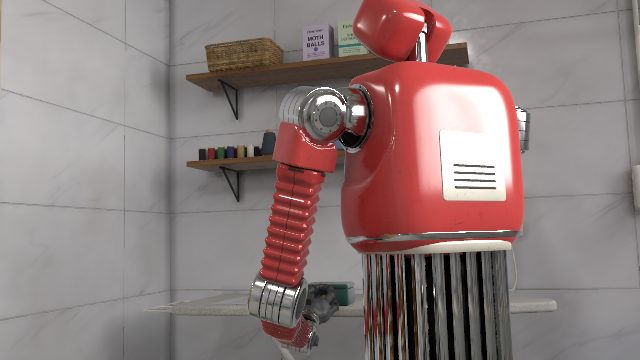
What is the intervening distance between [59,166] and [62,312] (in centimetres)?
43.0

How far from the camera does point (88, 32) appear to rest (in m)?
1.896

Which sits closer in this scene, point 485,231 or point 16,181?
point 485,231

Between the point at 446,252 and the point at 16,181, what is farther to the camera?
the point at 16,181

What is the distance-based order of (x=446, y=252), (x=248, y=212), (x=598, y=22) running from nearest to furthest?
1. (x=446, y=252)
2. (x=598, y=22)
3. (x=248, y=212)

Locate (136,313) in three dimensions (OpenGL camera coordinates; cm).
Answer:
(-65.0, -47.3, -206.5)

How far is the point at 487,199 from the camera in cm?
104.9

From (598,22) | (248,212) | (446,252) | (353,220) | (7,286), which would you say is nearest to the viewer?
(446,252)

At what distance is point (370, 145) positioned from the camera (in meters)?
1.058

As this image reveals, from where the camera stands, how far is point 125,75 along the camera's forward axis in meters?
2.081

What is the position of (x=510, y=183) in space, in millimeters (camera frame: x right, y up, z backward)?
(355, -7, -1087)

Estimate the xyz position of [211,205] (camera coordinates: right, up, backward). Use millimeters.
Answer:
(-422, -99, -2268)

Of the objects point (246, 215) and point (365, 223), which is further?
point (246, 215)

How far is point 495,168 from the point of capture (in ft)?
3.502

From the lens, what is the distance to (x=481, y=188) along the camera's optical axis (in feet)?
3.425

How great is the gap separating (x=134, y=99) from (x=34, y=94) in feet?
1.622

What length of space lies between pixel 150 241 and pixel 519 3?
157.1 cm

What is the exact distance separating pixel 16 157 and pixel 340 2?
124.6cm

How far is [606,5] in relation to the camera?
193.0cm

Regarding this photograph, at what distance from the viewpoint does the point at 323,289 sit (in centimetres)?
164.0

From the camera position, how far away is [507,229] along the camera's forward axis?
1.079 meters

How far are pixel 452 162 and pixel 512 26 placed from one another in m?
1.189

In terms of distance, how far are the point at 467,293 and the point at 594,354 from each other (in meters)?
1.075
